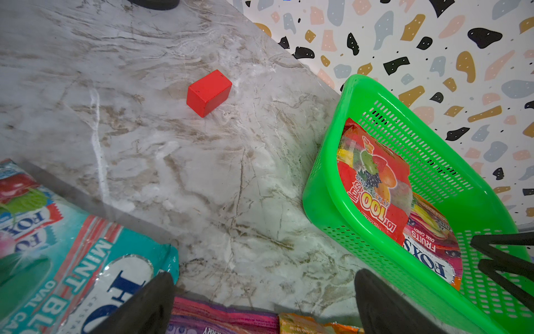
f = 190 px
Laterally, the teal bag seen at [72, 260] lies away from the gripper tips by 129 mm left.
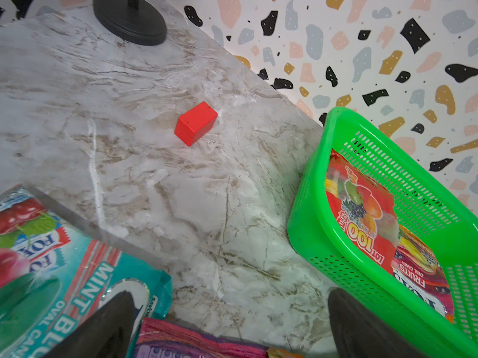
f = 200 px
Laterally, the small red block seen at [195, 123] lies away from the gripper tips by 45 mm left.
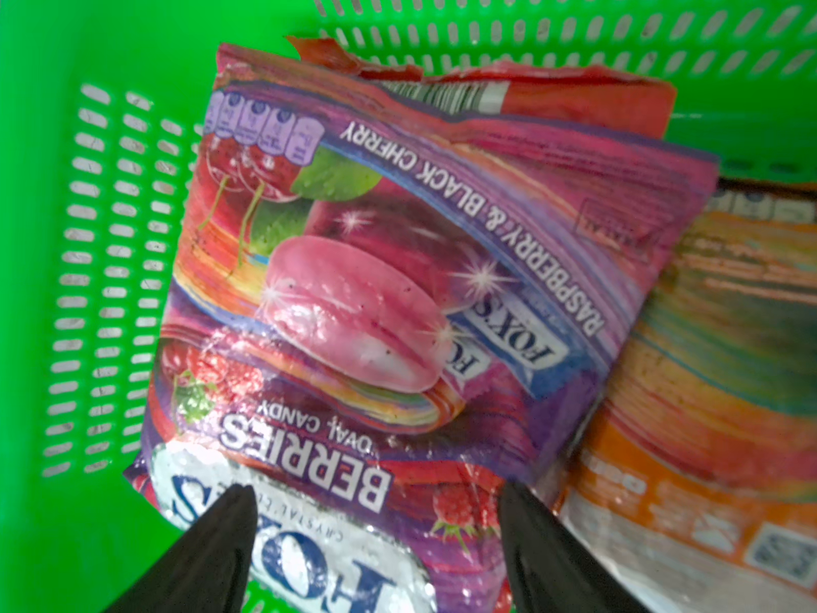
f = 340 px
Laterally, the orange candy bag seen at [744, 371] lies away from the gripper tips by 77 mm right.
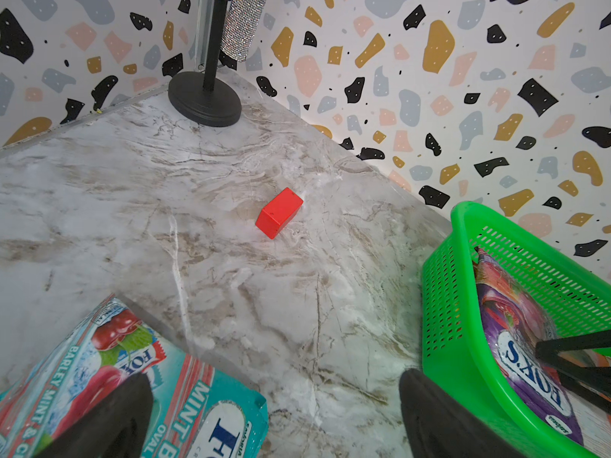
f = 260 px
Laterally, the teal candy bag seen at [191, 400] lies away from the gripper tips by 57 mm left.
